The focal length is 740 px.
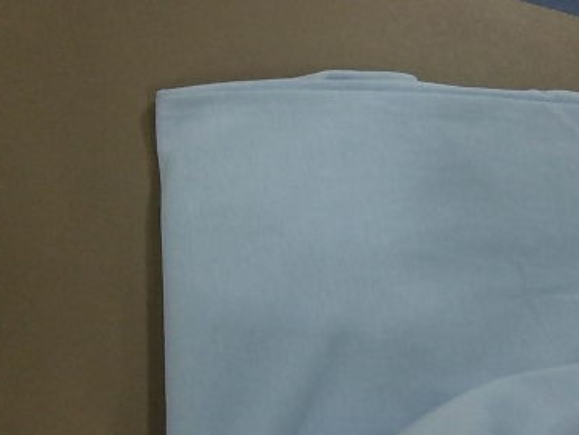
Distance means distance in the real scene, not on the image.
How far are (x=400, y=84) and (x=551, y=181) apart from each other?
0.251 ft

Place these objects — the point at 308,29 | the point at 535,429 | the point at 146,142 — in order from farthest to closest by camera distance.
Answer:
the point at 308,29, the point at 146,142, the point at 535,429

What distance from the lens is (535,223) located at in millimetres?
304

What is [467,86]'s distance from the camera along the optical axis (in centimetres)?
31.6

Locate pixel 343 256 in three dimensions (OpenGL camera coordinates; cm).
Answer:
(2.1, -1.5, -28.7)

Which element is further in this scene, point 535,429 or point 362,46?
point 362,46

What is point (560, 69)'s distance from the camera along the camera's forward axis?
1.075ft

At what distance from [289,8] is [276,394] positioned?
156mm

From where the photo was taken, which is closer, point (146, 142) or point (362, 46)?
point (146, 142)

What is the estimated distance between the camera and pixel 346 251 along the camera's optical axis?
0.287 m

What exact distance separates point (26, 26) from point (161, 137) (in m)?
0.066

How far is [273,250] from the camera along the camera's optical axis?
0.928 ft

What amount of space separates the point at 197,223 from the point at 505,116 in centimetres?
13.9

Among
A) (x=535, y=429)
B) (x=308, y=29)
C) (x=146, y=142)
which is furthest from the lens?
(x=308, y=29)

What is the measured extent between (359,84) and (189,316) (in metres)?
0.115

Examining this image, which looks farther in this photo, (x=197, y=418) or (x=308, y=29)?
(x=308, y=29)

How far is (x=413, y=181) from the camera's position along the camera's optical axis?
29.8 centimetres

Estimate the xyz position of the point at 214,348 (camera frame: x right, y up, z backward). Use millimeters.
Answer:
(-27, -48, -273)

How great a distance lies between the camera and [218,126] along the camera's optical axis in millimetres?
289

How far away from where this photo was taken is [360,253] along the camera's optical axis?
28.8 cm

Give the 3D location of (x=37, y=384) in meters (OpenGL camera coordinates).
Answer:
(-0.087, -0.058, -0.263)

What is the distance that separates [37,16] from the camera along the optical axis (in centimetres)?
28.8

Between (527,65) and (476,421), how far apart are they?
15.9 cm
